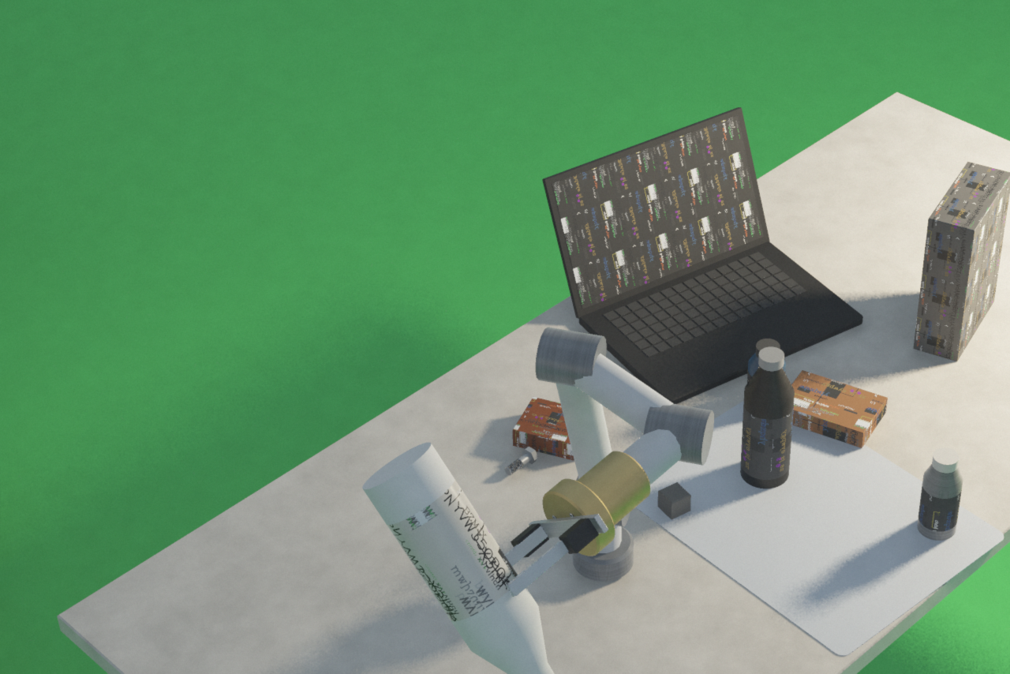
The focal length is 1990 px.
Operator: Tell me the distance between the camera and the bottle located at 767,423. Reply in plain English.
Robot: Roughly 2.39 metres.
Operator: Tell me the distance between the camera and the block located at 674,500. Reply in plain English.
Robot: Roughly 2.40 metres.
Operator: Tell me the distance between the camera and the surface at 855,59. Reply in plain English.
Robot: Roughly 5.07 metres.
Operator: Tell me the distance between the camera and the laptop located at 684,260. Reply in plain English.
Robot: Roughly 2.78 metres.
